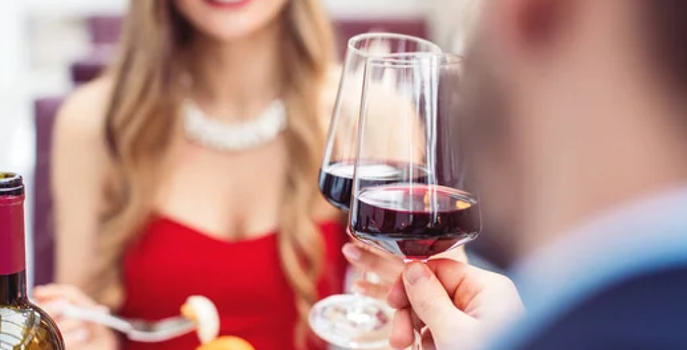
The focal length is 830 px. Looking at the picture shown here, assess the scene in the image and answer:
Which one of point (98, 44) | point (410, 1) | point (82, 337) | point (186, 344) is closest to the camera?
point (82, 337)

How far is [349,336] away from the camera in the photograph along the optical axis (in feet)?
3.32

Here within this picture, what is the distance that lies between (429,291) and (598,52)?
18.9 inches

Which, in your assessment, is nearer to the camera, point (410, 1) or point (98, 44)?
point (98, 44)

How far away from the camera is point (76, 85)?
81.8 inches

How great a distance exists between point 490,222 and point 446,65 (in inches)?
17.9

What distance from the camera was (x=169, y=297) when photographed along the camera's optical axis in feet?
4.91

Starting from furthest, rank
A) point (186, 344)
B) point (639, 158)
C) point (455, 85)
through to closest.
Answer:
point (186, 344) > point (455, 85) > point (639, 158)

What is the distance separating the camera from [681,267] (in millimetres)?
289

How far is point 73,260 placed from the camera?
5.00ft

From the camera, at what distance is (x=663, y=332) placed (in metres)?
0.30

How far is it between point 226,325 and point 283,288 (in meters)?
0.12

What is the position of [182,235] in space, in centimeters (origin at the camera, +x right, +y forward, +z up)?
(-29, 150, -11)

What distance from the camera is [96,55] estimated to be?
245 centimetres

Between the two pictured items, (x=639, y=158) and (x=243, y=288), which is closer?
(x=639, y=158)

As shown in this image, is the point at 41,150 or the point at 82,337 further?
the point at 41,150

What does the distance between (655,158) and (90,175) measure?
54.8 inches

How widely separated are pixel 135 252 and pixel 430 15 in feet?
11.4

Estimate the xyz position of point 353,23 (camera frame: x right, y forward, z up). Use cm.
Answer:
(5, 439, 80)

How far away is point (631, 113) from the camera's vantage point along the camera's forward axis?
0.29 m

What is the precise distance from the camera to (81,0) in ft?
13.4

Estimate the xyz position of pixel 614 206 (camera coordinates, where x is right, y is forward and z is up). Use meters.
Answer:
(0.09, 0.29, -0.01)

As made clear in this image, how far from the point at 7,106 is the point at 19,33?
14.3 inches
